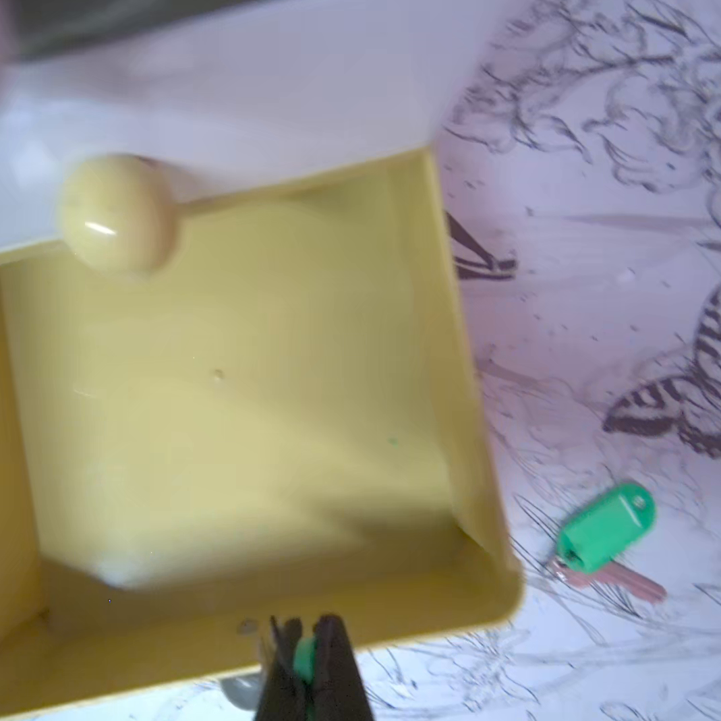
Q: Next: overall length of the green tag @ (616,518). I need it in millimeters.
A: 49
Q: Estimate how far the key @ (612,574) lies from the green tag @ (616,518) in the physical scene. I need it in millimeters.
A: 24
